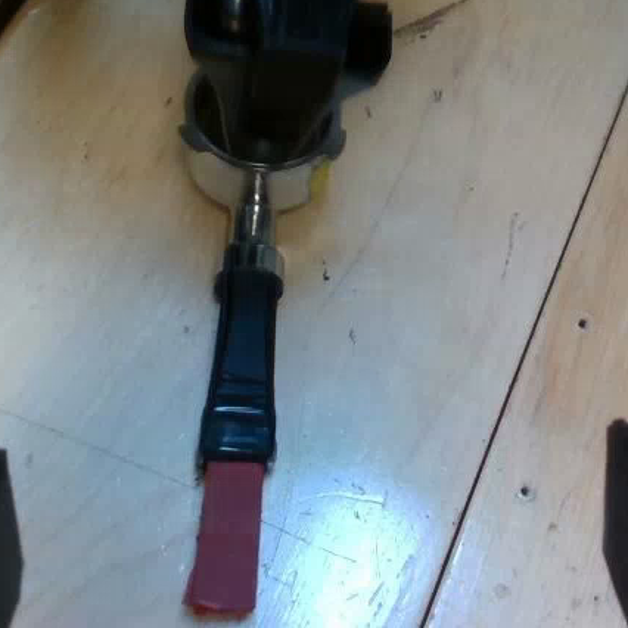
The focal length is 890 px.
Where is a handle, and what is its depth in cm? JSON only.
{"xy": [238, 428], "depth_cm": 31.0}
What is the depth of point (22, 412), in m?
0.327
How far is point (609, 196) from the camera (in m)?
0.366
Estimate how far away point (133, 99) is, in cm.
38.2
